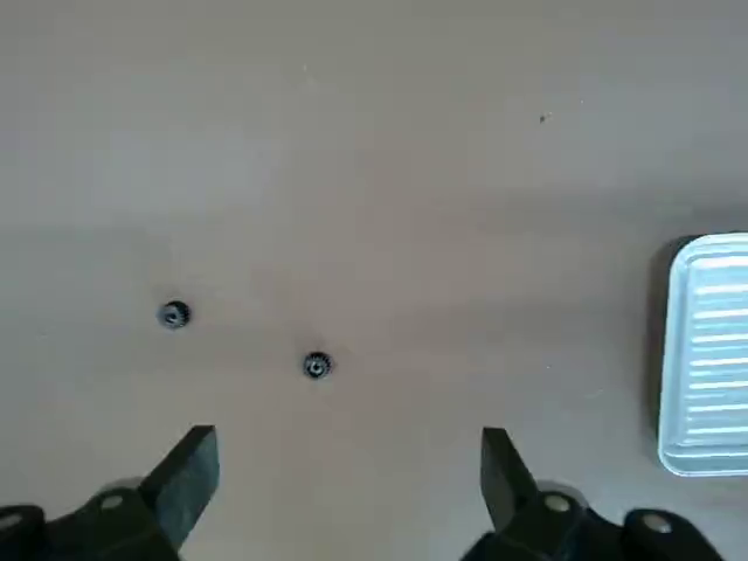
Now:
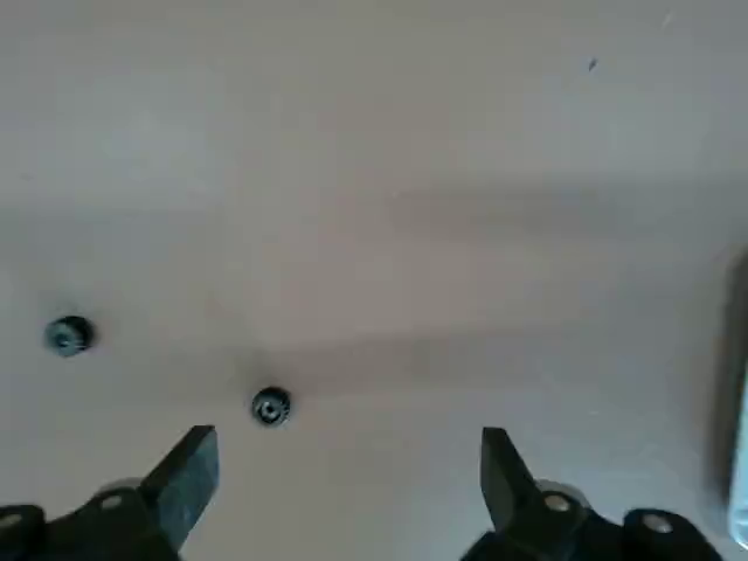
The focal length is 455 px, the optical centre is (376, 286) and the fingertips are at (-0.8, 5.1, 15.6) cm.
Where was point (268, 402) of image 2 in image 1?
[315, 361]
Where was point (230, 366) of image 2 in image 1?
[288, 336]
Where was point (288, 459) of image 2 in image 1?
[328, 406]
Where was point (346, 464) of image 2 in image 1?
[372, 410]
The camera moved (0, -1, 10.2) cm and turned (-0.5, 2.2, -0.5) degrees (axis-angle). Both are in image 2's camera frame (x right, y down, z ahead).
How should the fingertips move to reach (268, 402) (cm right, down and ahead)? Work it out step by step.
Same point in image 1: (315, 361)
Lens distortion: small
With the camera's turn undone = (315, 361) rotated by (0.5, -2.2, 0.5) degrees = (297, 357)
Disparity in y = 357 - 402 = -45 px
Pixels from centre = 357 - 286 = 71 px
Depth = (focal length * move down - pixels from centre * move ahead) / disparity = (455 * (-1) - 71 * 10.2) / (-45) = (-455 - 724.2) / (-45) = -1179.2 / (-45) = 26.2 cm
Right of the camera = (x - centre x) * depth / focal length = (268 - 376) * 26.2 / 455 = -6.2 cm
Down from the camera = (y - centre y) * depth / focal length = (402 - 286) * 26.2 / 455 = 6.7 cm
From the fingertips = (right, down, depth) - fingertips = (-6.2, 6.7, 26.2) - (-0.8, 5.1, 15.6) = (-5.4, 1.6, 10.6) cm
Would the fingertips close on that exact spot? no
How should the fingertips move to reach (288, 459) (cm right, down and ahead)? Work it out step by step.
Same point in image 1: (328, 406)
Lens distortion: small
With the camera's turn undone = (328, 406) rotated by (0.5, -2.2, 0.5) degrees = (309, 402)
Disparity in y = 402 - 459 = -57 px
Pixels from centre = 402 - 286 = 116 px
Depth = (focal length * move down - pixels from centre * move ahead) / disparity = (455 * (-1) - 116 * 10.2) / (-57) = (-455 - 1183.2) / (-57) = -1638.2 / (-57) = 28.7 cm
Right of the camera = (x - centre x) * depth / focal length = (288 - 376) * 28.7 / 455 = -5.6 cm
Down from the camera = (y - centre y) * depth / focal length = (459 - 286) * 28.7 / 455 = 10.9 cm
From the fingertips = (right, down, depth) - fingertips = (-5.6, 10.9, 28.7) - (-0.8, 5.1, 15.6) = (-4.8, 5.8, 13.1) cm
Would the fingertips close on that exact spot? no
